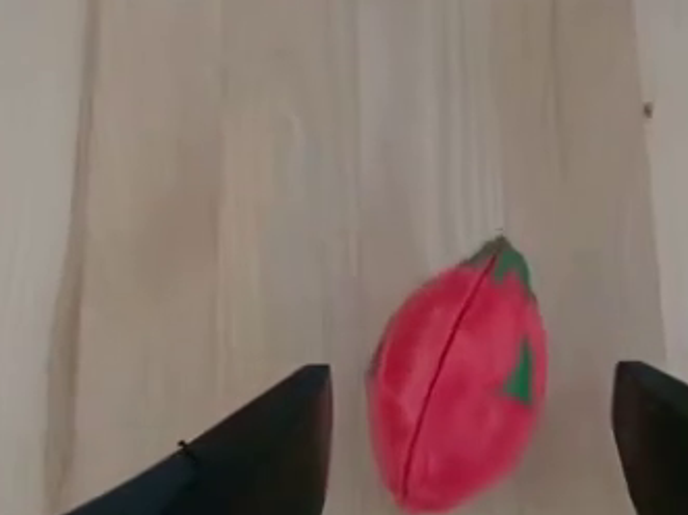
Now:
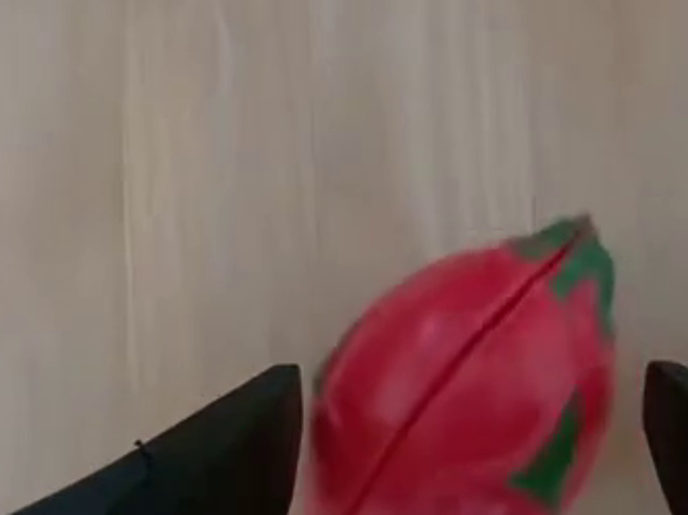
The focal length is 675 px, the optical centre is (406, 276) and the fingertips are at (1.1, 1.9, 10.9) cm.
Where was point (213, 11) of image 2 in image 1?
[288, 108]
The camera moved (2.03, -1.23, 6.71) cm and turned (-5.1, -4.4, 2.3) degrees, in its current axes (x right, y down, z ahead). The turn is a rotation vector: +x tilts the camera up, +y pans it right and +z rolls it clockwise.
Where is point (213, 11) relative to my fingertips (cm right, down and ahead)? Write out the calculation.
In image 1: (288, 108)
Lens distortion: small
Without the rotation = (288, 108) rotated by (5.1, 4.4, -2.3) degrees = (331, 49)
Shift in x = 331 - 213 = 118 px
Pixels from centre = 331 - 406 = -75 px
Depth = (focal length · move right - pixels from centre · move ahead) / shift = (675 · 2.03 - (-75) · 6.71) / 118 = (1370.25 - (-503.25)) / 118 = 1873.5 / 118 = 15.9 cm
Right of the camera = (x - centre x) · depth / focal length = (213 - 406) · 15.9 / 675 = -4.5 cm
Down from the camera = (y - centre y) · depth / focal length = (11 - 276) · 15.9 / 675 = -6.2 cm
Offset = (right, down, depth) - fingertips = (-4.5, -6.2, 15.9) - (1.1, 1.9, 10.9) = (-5.6, -8.1, 5.0) cm
Between the fingers? no
